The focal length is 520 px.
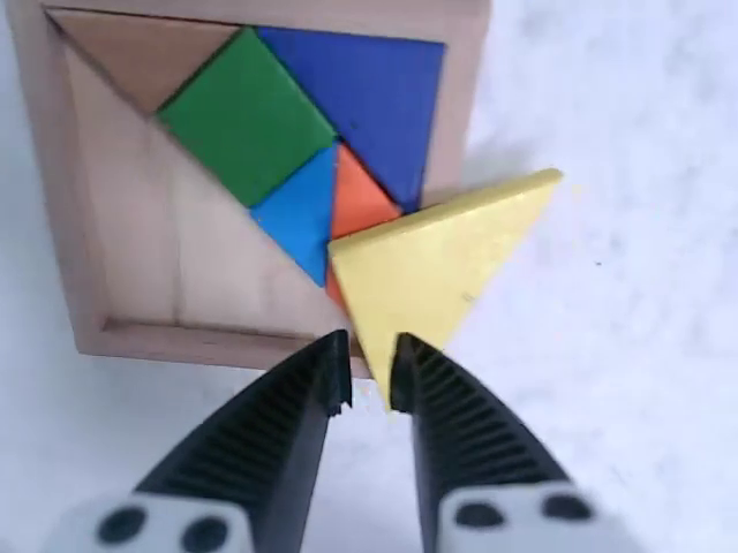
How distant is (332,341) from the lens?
0.410 feet

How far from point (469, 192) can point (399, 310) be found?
1.81 inches

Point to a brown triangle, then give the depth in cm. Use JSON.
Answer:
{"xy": [138, 52], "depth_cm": 14.2}

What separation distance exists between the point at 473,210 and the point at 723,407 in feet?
0.409

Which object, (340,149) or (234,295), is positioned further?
(234,295)

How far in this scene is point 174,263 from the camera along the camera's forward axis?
0.175 m

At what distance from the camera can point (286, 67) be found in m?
0.141

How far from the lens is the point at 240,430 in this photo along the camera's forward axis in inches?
3.77

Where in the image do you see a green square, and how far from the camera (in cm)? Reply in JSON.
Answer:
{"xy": [242, 116], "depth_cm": 14.7}

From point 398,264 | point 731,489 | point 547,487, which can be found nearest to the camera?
point 547,487

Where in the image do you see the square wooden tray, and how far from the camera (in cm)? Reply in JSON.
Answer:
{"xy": [69, 229], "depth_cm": 16.8}

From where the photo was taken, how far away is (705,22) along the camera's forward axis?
0.426ft

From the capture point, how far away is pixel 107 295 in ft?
0.599

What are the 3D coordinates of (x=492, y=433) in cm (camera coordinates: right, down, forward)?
(2.3, 3.0, 9.4)

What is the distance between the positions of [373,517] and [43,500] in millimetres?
155

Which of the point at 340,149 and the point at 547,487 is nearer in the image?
the point at 547,487

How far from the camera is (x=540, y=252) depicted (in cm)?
16.5

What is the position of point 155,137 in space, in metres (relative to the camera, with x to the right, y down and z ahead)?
(-0.061, -0.039, 0.155)

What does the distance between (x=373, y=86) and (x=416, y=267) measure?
0.057 m

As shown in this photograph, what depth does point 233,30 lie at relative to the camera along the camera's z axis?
0.138 metres

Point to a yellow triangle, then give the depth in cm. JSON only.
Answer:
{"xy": [434, 259], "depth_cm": 16.6}
